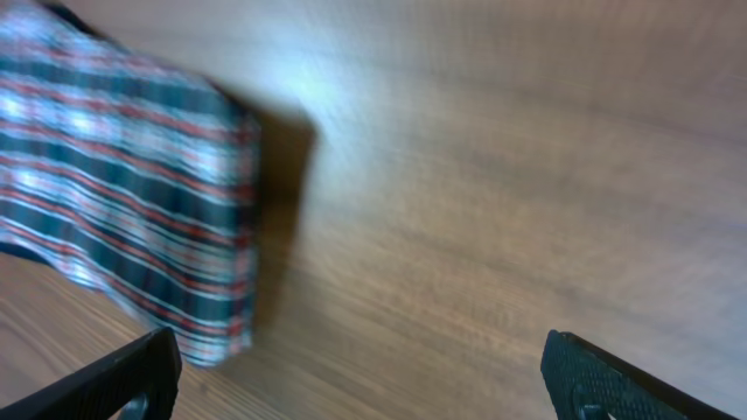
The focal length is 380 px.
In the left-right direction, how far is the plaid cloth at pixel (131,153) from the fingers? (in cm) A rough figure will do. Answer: left 19 cm
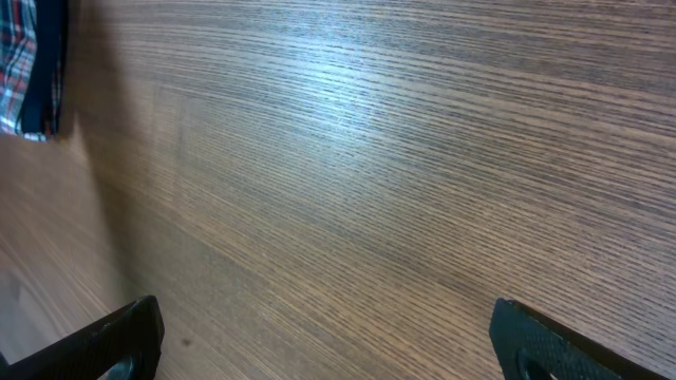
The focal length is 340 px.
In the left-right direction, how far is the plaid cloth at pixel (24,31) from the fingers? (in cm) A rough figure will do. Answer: left 31 cm
